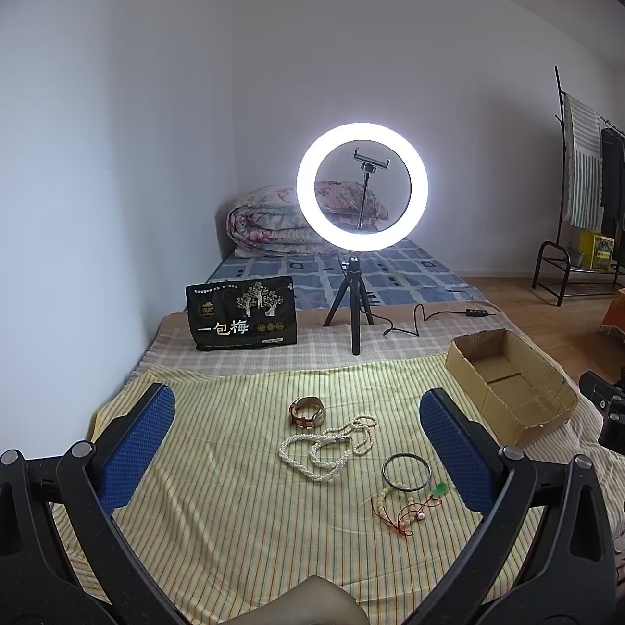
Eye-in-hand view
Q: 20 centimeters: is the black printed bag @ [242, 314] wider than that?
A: nope
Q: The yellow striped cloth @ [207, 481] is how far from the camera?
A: 33.7 centimeters
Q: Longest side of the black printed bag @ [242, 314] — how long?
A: 23.5 centimeters
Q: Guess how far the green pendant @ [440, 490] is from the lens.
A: 29.8 centimeters
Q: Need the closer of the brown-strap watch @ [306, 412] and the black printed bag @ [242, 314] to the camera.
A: the brown-strap watch
